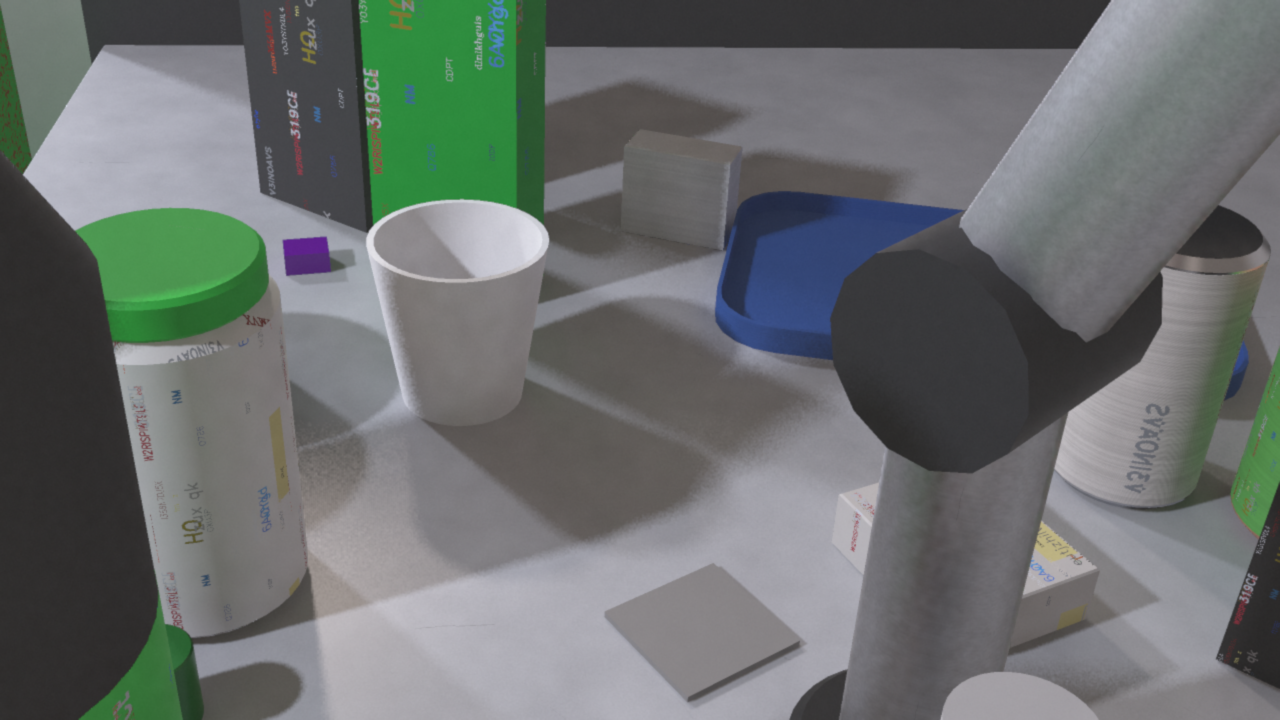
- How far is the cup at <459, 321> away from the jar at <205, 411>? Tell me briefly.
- Roughly 6.1 in.
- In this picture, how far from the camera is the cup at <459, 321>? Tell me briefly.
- About 23.2 in.
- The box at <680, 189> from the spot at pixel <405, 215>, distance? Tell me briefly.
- ~7.7 in
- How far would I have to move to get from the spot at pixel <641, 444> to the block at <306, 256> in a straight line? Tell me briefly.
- That's roughly 9.1 in.
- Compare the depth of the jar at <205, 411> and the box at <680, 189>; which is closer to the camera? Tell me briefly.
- The jar, I think.
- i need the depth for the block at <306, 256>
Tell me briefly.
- 29.0 in from the camera.
